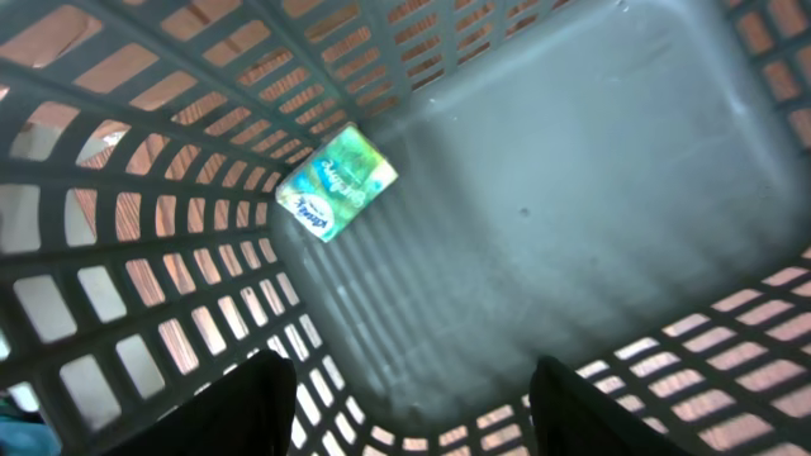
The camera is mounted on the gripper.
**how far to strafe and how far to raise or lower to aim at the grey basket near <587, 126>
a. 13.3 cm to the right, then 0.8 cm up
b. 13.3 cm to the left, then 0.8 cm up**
a. 13.3 cm to the right, then 0.8 cm up

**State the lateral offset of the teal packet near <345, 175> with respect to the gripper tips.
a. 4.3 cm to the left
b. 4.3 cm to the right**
a. 4.3 cm to the left

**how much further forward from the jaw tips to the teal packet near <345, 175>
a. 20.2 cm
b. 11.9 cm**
a. 20.2 cm

